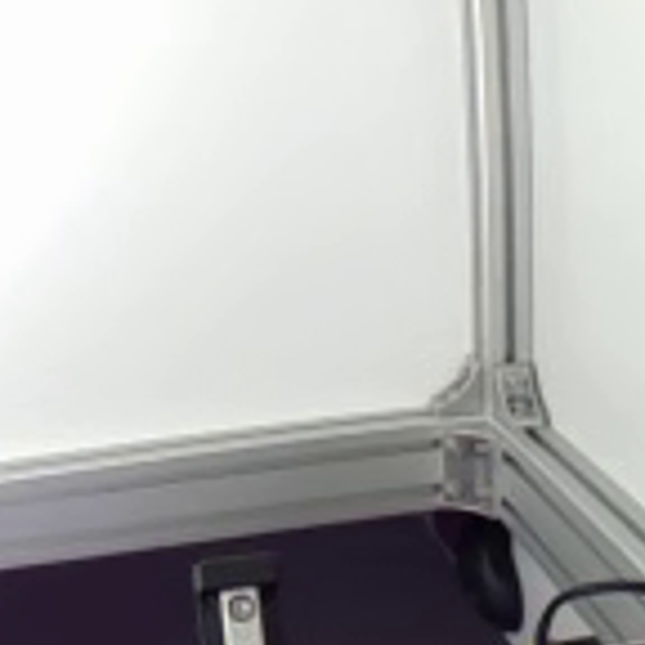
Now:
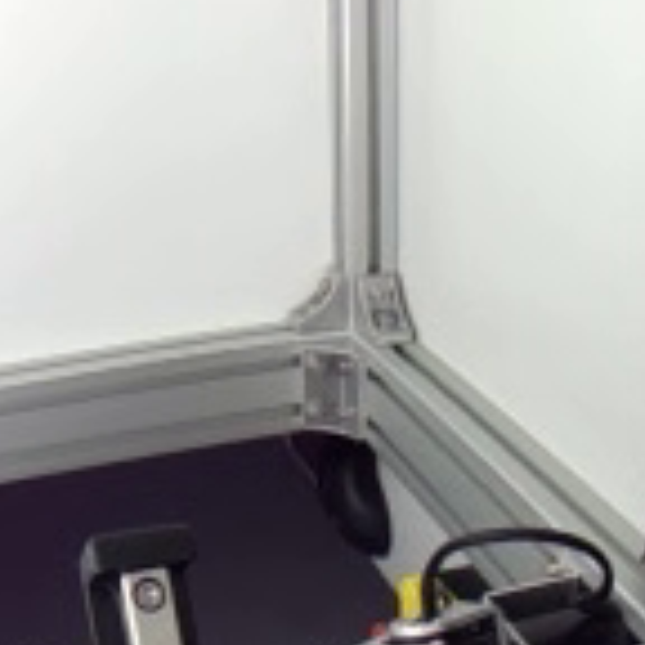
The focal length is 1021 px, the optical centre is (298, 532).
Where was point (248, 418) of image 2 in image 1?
[391, 496]
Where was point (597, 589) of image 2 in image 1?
out of view
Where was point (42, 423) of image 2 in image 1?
[200, 493]
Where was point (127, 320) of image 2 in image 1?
[281, 400]
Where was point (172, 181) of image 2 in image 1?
[323, 273]
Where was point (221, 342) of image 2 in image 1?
[367, 423]
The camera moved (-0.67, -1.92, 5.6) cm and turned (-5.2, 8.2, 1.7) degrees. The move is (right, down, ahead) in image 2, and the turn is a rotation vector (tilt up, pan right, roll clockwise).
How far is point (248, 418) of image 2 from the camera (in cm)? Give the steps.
Match in image 1: (391, 496)
Lens distortion: small
Corrected for the turn = (391, 496) rotated by (5.2, -8.2, -1.7) degrees = (242, 402)
Disparity in y = 402 - 418 = -16 px
Pixels from centre = 402 - 532 = -130 px
Depth = (focal length · move down - pixels from centre · move ahead) / disparity = (1021 · (-1.92) - (-130) · 5.6) / (-16) = (-1960.32 - (-728)) / (-16) = -1232.32 / (-16) = 77.0 cm
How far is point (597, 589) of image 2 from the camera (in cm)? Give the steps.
Match in image 1: out of view, so can't triangulate
Estimated depth ≈ 47.2 cm
